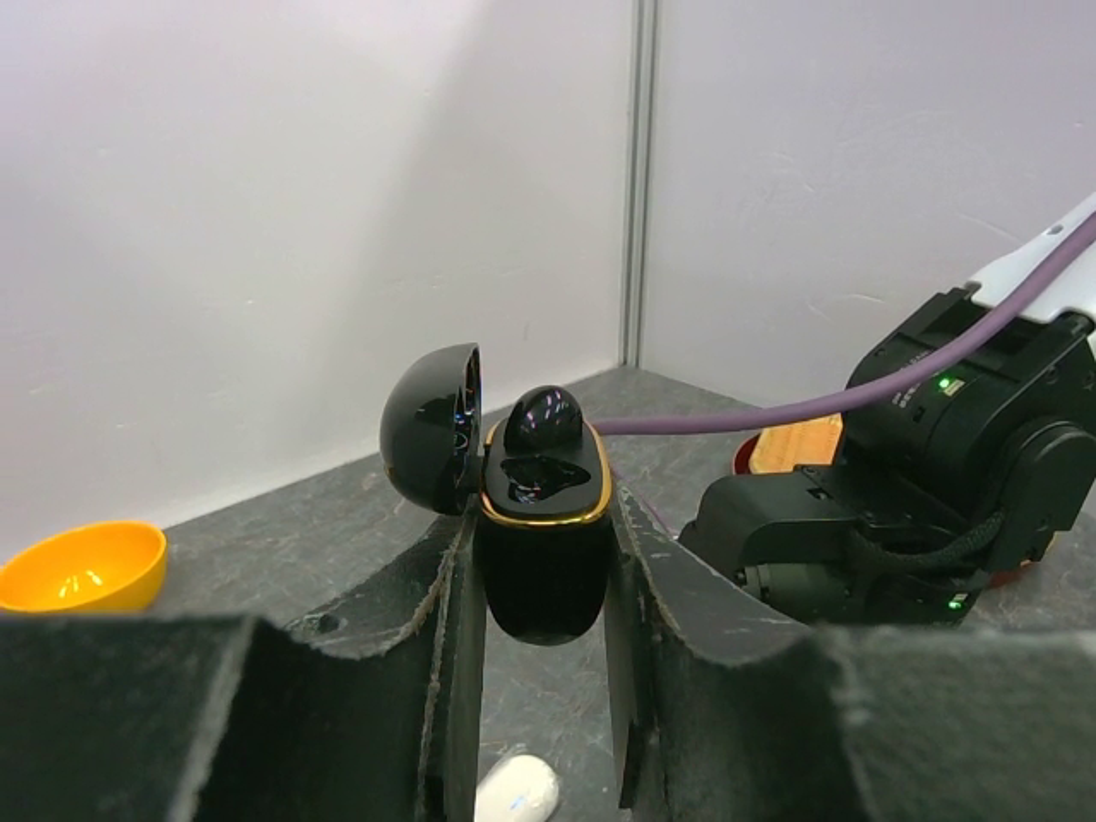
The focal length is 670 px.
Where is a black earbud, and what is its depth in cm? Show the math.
Location: (545, 418)
Opposite edges: (507, 425), (581, 411)
Size in the image = sqrt((581 - 507)^2 + (425 - 411)^2) = 75 px
Physical size: about 1.5 cm
Distance = focal length * physical size / size in the image = 670 * 1.5 / 75 = 13.4 cm
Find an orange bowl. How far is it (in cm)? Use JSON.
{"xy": [105, 565], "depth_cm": 54.1}
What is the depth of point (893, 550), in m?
0.246
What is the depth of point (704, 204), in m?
0.951
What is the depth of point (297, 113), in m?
0.659
